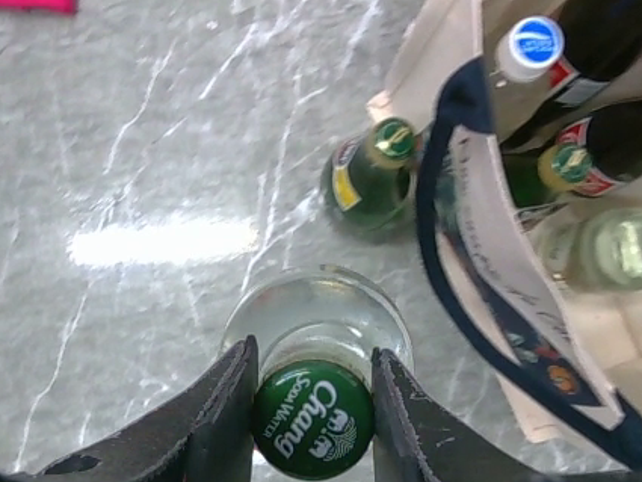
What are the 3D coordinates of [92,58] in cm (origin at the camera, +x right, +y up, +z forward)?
(-19.7, 15.7, 52.9)

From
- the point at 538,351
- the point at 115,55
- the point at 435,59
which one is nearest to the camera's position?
the point at 435,59

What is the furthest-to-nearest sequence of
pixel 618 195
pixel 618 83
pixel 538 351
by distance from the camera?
pixel 618 195 > pixel 618 83 > pixel 538 351

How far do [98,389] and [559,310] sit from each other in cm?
38.2

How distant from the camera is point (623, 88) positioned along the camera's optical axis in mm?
438

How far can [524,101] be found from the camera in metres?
0.383

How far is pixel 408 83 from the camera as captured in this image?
17.03 inches

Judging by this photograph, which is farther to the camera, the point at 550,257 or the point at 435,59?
the point at 550,257

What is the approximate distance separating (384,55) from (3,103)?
0.332 metres

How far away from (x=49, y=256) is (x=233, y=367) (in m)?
0.435

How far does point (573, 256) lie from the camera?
453mm

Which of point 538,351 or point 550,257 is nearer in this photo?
point 538,351

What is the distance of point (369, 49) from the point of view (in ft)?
1.799

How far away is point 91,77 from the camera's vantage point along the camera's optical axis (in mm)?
527

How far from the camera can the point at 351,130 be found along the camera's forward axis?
1.764 ft

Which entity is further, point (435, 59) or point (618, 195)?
point (618, 195)

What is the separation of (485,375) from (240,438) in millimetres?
473

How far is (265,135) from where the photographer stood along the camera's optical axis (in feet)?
1.744

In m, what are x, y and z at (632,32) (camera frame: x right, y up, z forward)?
(0.178, 0.119, 0.339)

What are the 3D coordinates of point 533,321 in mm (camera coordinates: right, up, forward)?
(131, -49, 356)

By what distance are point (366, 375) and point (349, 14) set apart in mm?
476

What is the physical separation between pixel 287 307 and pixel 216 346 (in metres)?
0.352

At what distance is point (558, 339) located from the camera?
322mm
